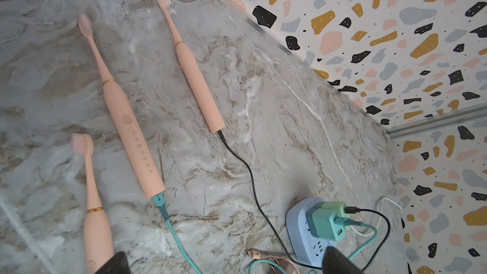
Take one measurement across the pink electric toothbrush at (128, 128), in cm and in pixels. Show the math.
Physical size ≈ 21.1 cm
Opposite edges: (80, 14), (156, 194)
Size in the image = √((156 - 80)² + (194 - 14)²) = 195 px
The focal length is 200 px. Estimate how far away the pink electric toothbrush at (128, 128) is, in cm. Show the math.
Distance = focal length · physical size / size in the image = 200 · 21.1 / 195 = 21.6 cm
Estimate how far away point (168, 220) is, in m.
0.24
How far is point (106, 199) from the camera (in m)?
0.22
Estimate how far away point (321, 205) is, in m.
0.35
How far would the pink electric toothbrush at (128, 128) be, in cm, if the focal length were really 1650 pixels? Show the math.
Distance = focal length · physical size / size in the image = 1650 · 21.1 / 195 = 178.5 cm
